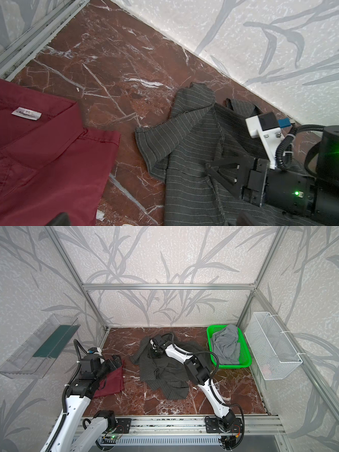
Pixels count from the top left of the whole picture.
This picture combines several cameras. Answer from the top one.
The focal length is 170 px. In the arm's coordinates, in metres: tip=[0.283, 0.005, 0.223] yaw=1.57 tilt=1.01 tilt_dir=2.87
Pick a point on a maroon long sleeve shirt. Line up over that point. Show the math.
Maroon long sleeve shirt: pixel (2, 171)
Where the gripper would land: (99, 224)
Offset right in the picture ≈ -0.135 m
Offset up in the picture ≈ 0.058 m
Picture right, in the arm's axes = (cos(yaw), sin(yaw)) = (cos(1.57), sin(1.57)) = (0.001, 1.000)
Picture up, in the arm's axes = (-sin(yaw), cos(yaw)) = (-1.000, 0.001)
Move = offset right × picture right + offset up × picture up = -0.135 × (0.001, 1.000) + 0.058 × (-1.000, 0.001) = (-0.058, -0.135) m
Target = tip + move = (0.283, 0.005) + (-0.058, -0.135) = (0.225, -0.130) m
Distance to move = √((-0.058)² + (-0.135)²) = 0.147 m
Lined up before the move (within 0.02 m)? 0.147 ≥ 0.02, so no
